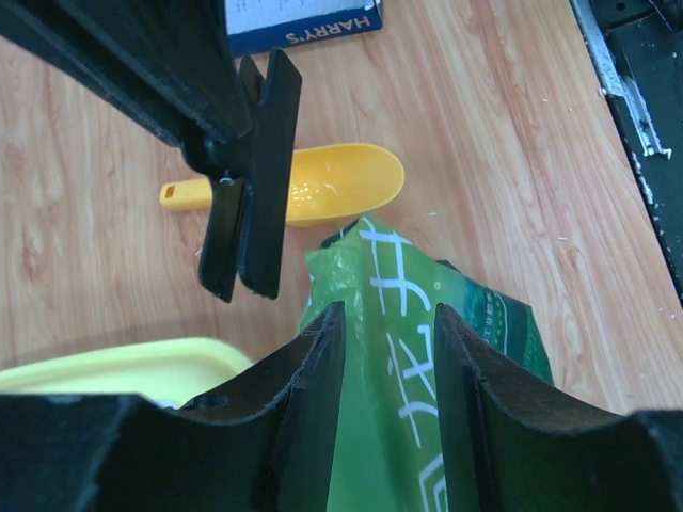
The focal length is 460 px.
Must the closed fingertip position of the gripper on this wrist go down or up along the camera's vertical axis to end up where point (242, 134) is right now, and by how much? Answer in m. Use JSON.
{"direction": "up", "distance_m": 0.056}

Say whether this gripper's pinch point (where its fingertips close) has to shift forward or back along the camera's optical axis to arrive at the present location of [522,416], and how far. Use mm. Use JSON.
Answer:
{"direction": "back", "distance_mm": 84}

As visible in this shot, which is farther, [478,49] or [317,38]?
[317,38]

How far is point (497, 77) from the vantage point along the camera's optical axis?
356mm

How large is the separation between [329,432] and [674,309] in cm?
29.3

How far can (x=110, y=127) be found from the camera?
490 mm

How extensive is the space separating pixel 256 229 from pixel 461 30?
1.013 feet

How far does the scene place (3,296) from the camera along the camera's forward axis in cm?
50.9

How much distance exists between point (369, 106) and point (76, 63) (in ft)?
0.997

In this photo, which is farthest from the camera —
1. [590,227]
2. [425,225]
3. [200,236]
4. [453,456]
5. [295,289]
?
[200,236]

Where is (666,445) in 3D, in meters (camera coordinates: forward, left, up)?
(0.029, -0.022, -0.013)

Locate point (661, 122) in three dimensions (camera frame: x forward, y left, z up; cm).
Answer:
(30.7, -23.0, 9.7)

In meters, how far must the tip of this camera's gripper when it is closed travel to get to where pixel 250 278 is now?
0.045

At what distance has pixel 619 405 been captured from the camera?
295mm

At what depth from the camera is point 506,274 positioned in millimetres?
334

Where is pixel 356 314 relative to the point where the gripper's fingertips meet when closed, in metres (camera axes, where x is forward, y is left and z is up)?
(0.015, 0.010, -0.002)

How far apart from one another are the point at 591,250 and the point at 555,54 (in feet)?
0.512

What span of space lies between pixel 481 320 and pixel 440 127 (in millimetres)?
202

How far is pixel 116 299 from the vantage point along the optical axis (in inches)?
18.05

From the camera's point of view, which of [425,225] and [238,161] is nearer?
[238,161]

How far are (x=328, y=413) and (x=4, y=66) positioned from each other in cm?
63.1

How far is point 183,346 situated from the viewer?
323 millimetres

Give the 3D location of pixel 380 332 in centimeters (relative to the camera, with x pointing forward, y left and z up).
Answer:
(16.9, -1.5, -2.8)

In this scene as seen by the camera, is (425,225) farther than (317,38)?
No

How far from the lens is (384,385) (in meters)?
0.159

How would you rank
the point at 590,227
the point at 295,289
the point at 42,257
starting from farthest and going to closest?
the point at 42,257
the point at 295,289
the point at 590,227

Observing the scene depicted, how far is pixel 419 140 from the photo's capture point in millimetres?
373
